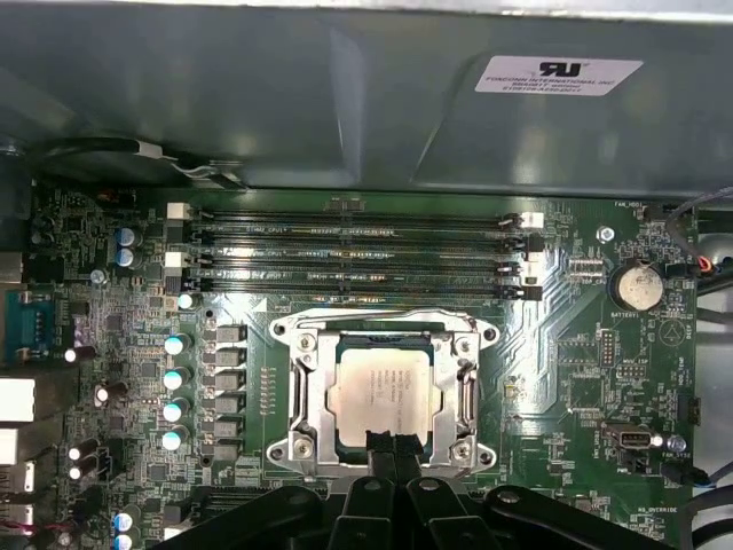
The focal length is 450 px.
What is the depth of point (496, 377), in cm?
20.8
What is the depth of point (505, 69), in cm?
9.4
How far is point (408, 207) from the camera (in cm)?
20.7
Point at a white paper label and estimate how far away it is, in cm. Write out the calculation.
Location: (510, 73)
Endpoints: (484, 73), (625, 78)
Size in the image = sqrt((625 - 484)^2 + (78 - 73)^2) = 141 px
True size: about 3.0 cm
Depth = focal length * true size / size in the image = 450 * 3.0 / 141 = 9.6 cm
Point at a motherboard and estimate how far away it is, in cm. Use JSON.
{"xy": [172, 295], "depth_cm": 20.5}
